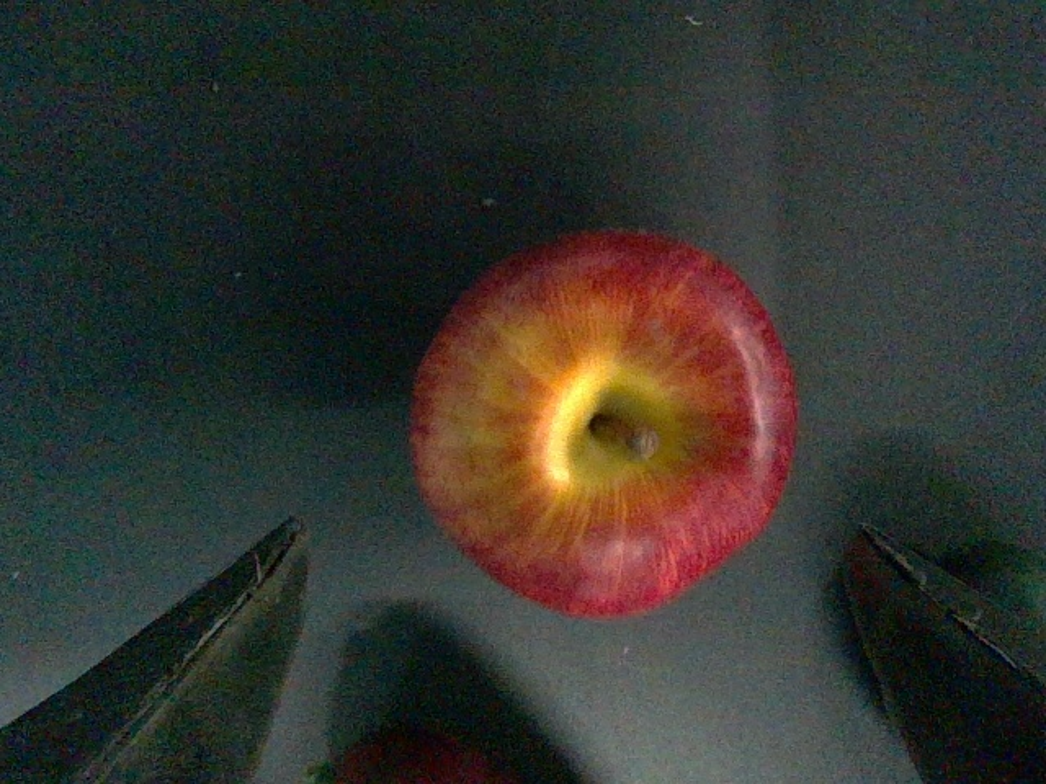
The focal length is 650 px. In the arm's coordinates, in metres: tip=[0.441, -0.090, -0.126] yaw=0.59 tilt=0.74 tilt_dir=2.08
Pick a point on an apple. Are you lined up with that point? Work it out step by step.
Apple: at (607, 422)
Spot straight below the gripper: (565, 545)
Error right in the image ~ 0.007 m
Error up in the image ~ 0.021 m
Image right, in the arm's axes = (cos(yaw), sin(yaw)) = (cos(0.59), sin(0.59)) = (0.831, 0.556)
Image up, in the arm's axes = (-sin(yaw), cos(yaw)) = (-0.556, 0.831)
Move = error right * image right + error up * image up = 0.007 * (0.831, 0.556) + 0.021 * (-0.556, 0.831) = (-0.006, 0.021) m
Goal = tip + move = (0.441, -0.090) + (-0.006, 0.021) = (0.435, -0.069) m
Distance to move = sqrt((-0.006)**2 + 0.021**2) = 0.022 m
Lined up (within 0.02 m)? 0.022 >= 0.02, so no
